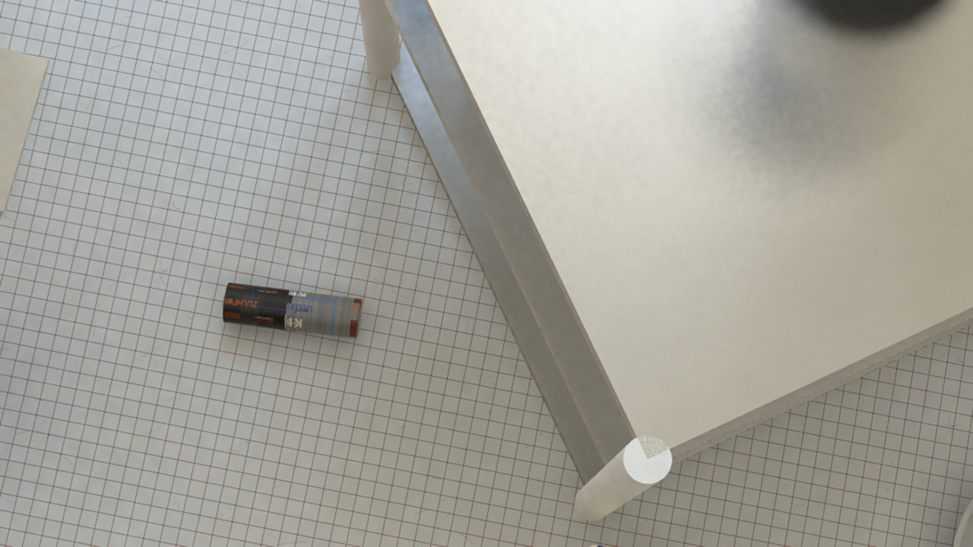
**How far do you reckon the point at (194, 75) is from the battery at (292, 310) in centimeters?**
14.3

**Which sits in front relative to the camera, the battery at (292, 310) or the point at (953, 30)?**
point at (953, 30)

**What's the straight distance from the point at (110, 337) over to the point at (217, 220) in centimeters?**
8.3

